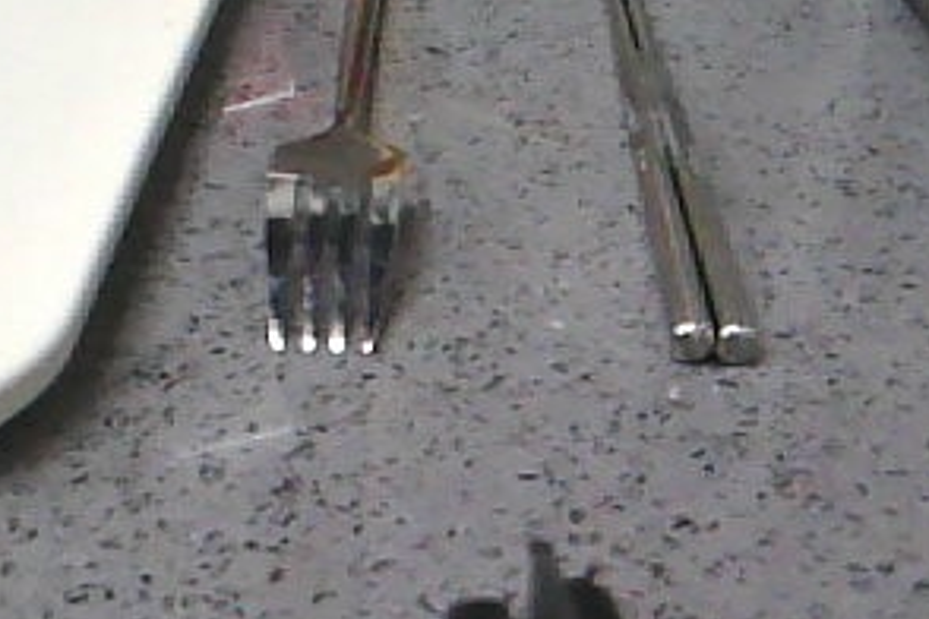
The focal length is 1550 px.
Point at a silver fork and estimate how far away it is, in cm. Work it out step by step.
Pixel: (339, 181)
Endpoints: (298, 141), (404, 156)
Size in pixels = √((404 − 298)² + (156 − 141)²) = 107 px
Real size ≈ 1.9 cm
Depth = focal length × real size / size in pixels = 1550 × 1.9 / 107 = 27.5 cm
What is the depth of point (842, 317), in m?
0.27
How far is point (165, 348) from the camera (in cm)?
24.8
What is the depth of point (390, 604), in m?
0.20
